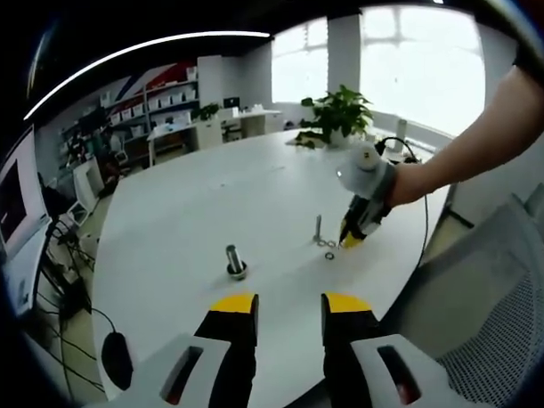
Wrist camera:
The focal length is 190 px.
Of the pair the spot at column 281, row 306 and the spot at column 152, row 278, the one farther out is the spot at column 152, row 278.
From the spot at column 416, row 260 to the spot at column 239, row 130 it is 4654mm.
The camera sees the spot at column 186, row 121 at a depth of 2807mm.
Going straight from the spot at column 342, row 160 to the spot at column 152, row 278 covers 826mm.
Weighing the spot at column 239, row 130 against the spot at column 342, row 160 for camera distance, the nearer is the spot at column 342, row 160.
